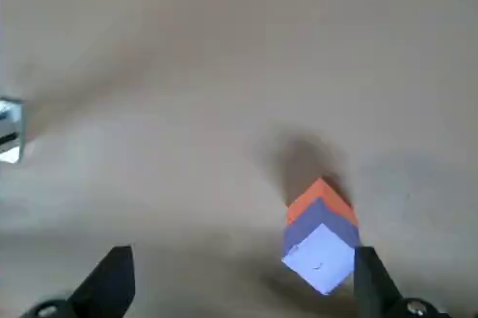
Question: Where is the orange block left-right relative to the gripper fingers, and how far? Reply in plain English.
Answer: 71 mm to the right to line up with the orange block.

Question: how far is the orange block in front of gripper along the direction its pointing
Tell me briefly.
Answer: Around 286 mm to go.

